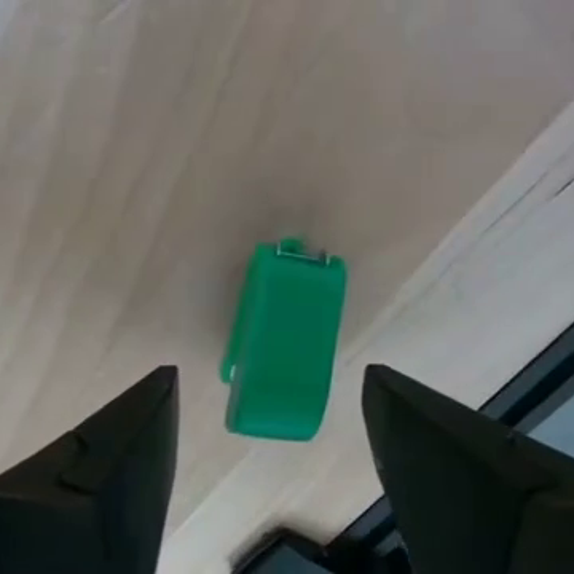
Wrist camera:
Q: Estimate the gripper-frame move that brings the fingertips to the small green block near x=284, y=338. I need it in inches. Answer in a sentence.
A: It's 0.1 inches to the right, 0.5 inches up and 0.2 inches back.
